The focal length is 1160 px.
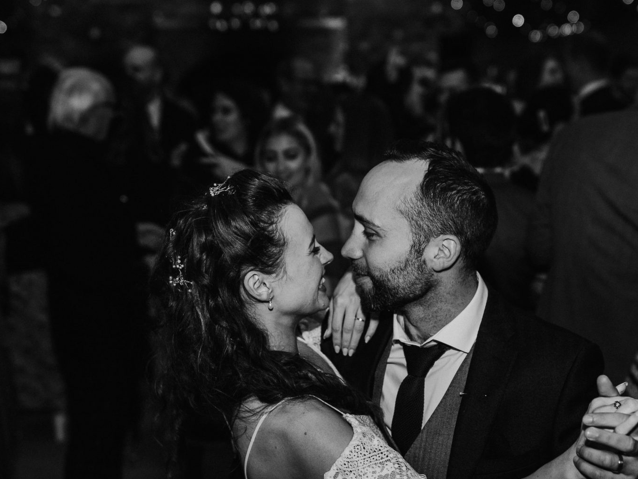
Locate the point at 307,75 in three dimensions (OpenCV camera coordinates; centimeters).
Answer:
(-7, -100, 720)

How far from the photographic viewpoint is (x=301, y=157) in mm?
4157

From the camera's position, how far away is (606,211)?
3.37 m

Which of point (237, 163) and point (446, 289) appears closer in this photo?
point (446, 289)

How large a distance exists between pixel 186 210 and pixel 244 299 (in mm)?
184

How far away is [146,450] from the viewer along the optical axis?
18.9 ft

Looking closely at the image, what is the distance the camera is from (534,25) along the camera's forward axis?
55.9 feet

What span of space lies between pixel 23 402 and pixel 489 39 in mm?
13374

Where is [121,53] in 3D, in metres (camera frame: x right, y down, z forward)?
(-2.85, -2.67, 17.10)

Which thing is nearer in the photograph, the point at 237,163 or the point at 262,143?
the point at 262,143

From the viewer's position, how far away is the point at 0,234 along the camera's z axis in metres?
4.34

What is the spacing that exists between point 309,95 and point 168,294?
490 centimetres

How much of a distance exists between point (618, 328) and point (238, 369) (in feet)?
5.92

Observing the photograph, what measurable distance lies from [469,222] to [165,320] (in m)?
0.54

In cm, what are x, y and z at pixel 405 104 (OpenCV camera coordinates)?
(48, -75, 652)

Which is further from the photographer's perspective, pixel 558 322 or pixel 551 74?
pixel 551 74

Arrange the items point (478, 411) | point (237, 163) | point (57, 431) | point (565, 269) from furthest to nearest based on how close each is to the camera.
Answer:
1. point (57, 431)
2. point (237, 163)
3. point (565, 269)
4. point (478, 411)

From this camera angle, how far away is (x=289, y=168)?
13.6 feet

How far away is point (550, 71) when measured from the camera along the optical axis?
6411 millimetres

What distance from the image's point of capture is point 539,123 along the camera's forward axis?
4.86 m

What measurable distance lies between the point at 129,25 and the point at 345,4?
11.2 ft

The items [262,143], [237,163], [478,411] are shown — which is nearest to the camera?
[478,411]

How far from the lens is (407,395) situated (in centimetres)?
201
